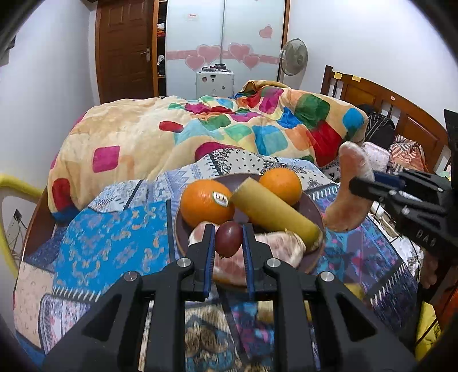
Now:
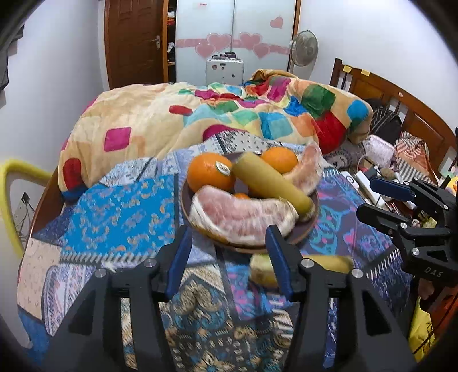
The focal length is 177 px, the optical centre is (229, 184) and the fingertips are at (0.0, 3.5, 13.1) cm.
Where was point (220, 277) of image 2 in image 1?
[224, 317]
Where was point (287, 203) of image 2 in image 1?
[294, 236]
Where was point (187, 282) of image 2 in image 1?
[189, 323]
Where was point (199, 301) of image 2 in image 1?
[203, 342]
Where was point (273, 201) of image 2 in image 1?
[278, 234]
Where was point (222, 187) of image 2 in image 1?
[220, 219]
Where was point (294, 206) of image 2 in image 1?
[302, 237]
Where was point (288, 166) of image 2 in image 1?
[291, 190]
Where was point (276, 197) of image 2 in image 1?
[282, 230]
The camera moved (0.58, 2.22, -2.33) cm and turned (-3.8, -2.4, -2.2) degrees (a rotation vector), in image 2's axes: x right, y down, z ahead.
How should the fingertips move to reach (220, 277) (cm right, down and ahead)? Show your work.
Same point in image 1: (224, 317)
Lens distortion: too large to triangulate
Depth: about 17.1 cm
Right of the camera: about -1.0 cm
Down from the camera: about 10.0 cm
Offset = (right, down, depth) - fingertips = (-1.0, 10.0, 17.1) - (0.0, 3.5, 13.1) = (-1.0, 6.5, 4.0) cm
Would closing now pinch that exact spot? no
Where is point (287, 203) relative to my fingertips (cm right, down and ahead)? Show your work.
Same point in image 1: (294, 236)
Lens distortion: too large to triangulate
Depth: about 18.9 cm
Right of the camera: about 6.5 cm
Down from the camera: about 2.1 cm
Offset = (right, down, depth) - fingertips = (6.5, 2.1, 18.9) - (0.0, 3.5, 13.1) = (6.5, -1.4, 5.8) cm
Would closing now pinch that exact spot? no
